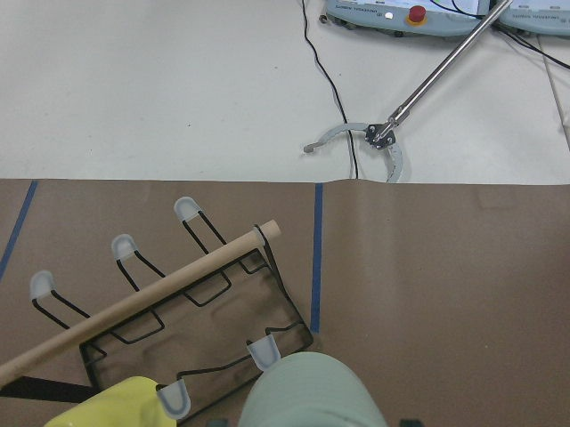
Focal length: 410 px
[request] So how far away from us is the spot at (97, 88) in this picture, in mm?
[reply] 802
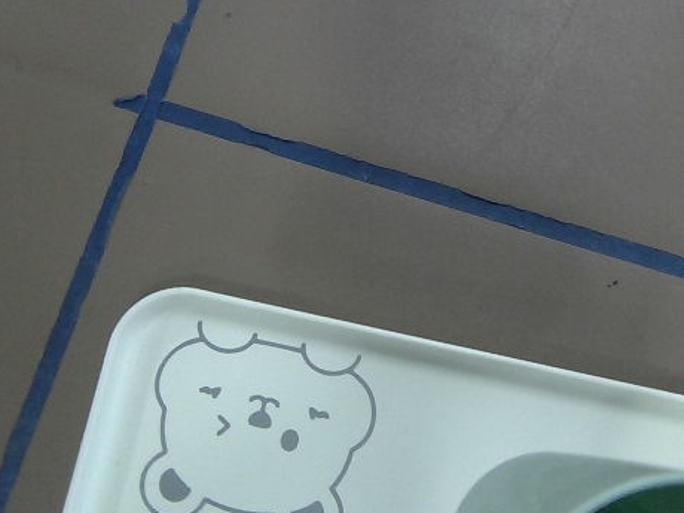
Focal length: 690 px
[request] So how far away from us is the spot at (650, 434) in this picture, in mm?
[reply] 311
